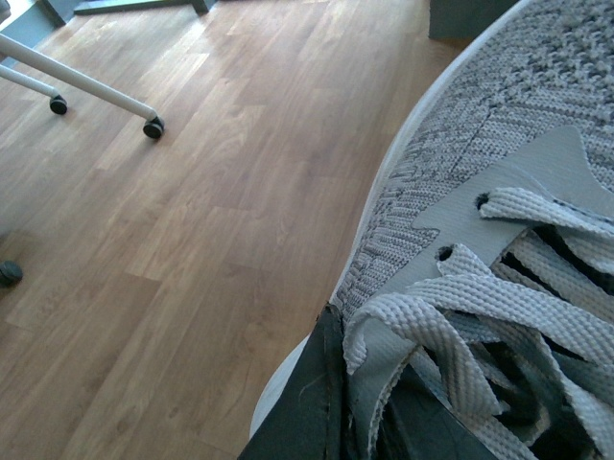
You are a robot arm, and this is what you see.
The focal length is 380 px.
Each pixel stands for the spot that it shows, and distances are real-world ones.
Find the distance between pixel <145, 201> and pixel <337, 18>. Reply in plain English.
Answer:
Between pixel <145, 201> and pixel <337, 18>, the distance is 31.6in.
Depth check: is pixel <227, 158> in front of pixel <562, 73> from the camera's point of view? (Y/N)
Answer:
N.
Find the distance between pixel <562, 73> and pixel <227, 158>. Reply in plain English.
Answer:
The distance from pixel <562, 73> to pixel <227, 158> is 37.3in.
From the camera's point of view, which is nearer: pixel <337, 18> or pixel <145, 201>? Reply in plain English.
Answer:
Of pixel <337, 18> and pixel <145, 201>, the camera is closer to pixel <145, 201>.
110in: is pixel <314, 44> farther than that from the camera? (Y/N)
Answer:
N.
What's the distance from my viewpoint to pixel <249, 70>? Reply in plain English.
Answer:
In camera coordinates, pixel <249, 70> has a depth of 44.6in.
